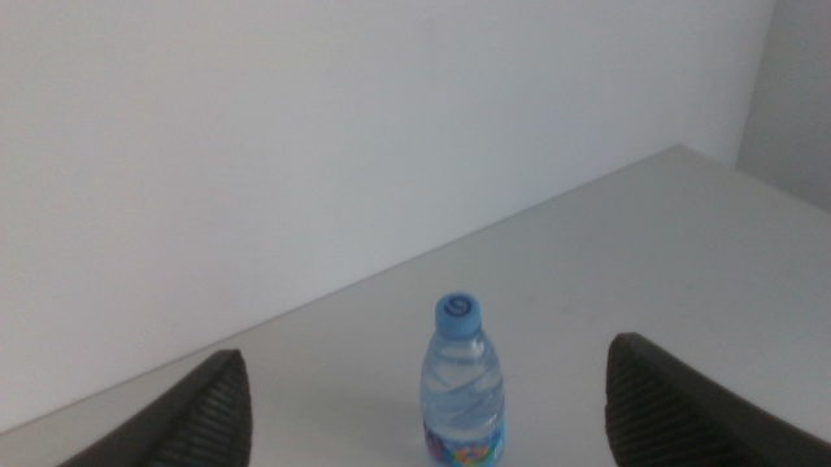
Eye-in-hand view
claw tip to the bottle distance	0.309 m
